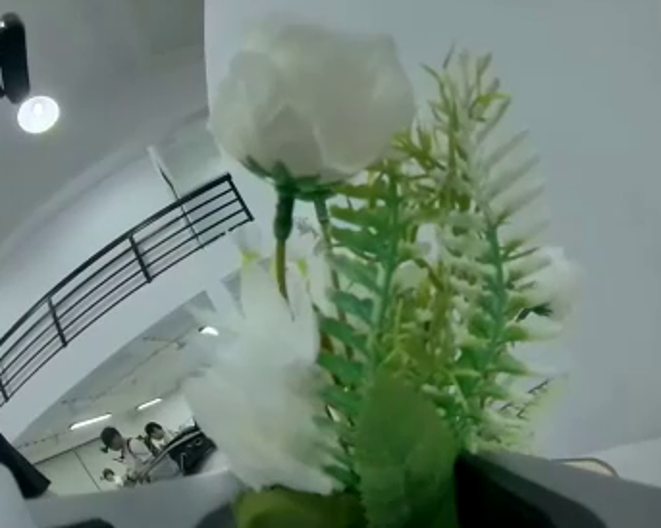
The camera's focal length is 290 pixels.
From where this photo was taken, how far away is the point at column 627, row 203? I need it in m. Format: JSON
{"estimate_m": 0.20}
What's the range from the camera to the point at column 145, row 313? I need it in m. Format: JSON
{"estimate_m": 3.41}
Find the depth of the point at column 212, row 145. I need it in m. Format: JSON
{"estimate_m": 4.24}
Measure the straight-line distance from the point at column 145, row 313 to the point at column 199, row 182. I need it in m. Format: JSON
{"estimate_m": 1.96}
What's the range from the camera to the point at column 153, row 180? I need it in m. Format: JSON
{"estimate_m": 4.17}
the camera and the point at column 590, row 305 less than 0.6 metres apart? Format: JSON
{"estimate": true}
